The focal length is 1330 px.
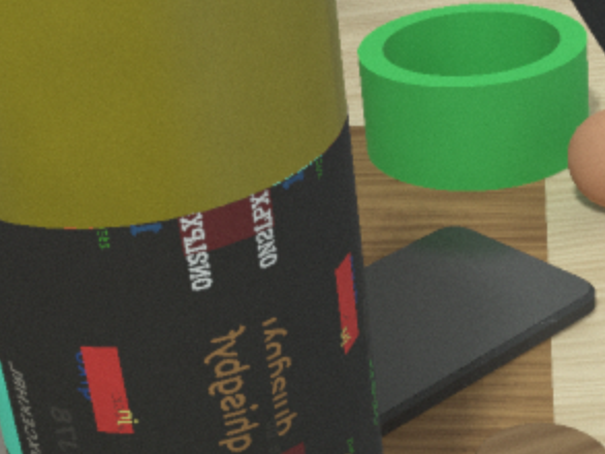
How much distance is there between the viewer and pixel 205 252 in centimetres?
25.0

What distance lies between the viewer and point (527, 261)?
0.502 meters

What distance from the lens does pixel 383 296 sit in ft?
1.610

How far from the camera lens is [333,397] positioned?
284 millimetres

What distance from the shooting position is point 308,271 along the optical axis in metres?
0.266
